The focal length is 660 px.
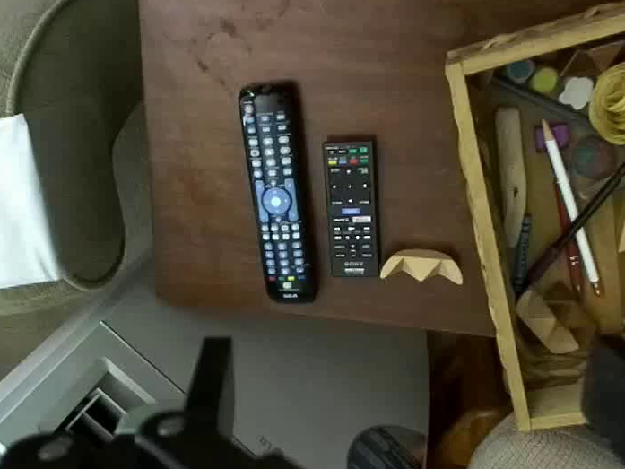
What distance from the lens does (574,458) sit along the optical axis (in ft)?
2.427

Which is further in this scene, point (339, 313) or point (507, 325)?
point (339, 313)

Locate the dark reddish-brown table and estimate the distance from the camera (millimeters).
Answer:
[212, 226], 663 millimeters

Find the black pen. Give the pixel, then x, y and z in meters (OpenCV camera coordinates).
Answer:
[601, 198], at (0.243, -0.030, 0.567)

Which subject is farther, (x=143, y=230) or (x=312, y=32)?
(x=143, y=230)

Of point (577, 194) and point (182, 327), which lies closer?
point (577, 194)

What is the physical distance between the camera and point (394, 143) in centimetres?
60.4

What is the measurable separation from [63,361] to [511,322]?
0.398 m

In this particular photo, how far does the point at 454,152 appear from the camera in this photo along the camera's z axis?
597mm

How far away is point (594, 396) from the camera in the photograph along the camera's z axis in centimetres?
15.6

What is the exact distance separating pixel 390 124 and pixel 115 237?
31.5 cm

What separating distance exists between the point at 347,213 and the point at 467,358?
47.0cm

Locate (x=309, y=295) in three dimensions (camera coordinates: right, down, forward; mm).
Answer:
(-3, 61, 649)

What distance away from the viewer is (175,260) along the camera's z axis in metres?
0.683

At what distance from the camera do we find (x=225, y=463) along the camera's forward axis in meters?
0.098

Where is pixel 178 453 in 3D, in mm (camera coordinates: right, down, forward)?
(-22, 36, 105)

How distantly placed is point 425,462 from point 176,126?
0.572 m

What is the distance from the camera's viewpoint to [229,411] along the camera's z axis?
13.7cm

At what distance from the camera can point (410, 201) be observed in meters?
0.620
